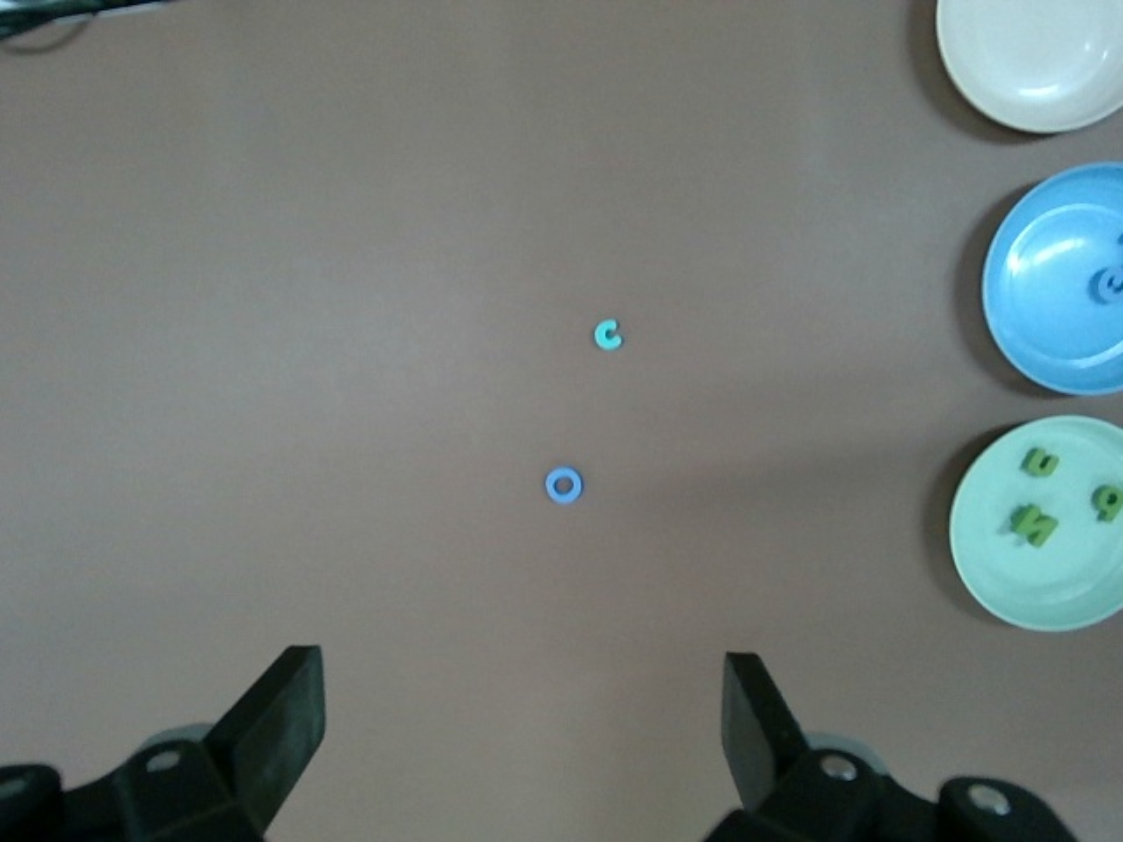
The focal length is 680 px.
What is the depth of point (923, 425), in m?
0.628
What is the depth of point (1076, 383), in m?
0.605
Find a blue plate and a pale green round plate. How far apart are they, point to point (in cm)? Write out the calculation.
Blue plate: pixel (1055, 258), depth ≈ 60.8 cm
Pale green round plate: pixel (1039, 500), depth ≈ 62.9 cm
Gap in the image plane ≈ 22.1 cm
Depth gap = 62.9 − 60.8 = 2.1 cm
Straight-line distance = √(gap in the image plane² + depth gap²) = √(22.1² + 2.1²) = 22.2 cm
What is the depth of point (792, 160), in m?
0.604
